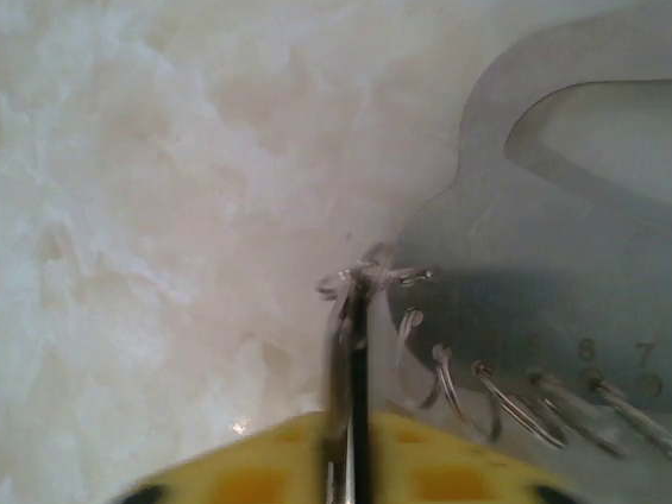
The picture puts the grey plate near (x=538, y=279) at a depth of 10.5 centimetres.
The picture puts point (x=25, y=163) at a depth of 17.4 centimetres.
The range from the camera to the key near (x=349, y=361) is 12.0 centimetres.
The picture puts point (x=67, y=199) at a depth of 16.4 centimetres.
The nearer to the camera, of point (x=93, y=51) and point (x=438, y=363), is point (x=438, y=363).
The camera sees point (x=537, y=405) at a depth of 10.3 centimetres.
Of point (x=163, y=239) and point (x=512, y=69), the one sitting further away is point (x=163, y=239).
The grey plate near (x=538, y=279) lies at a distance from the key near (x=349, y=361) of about 5.0 centimetres.
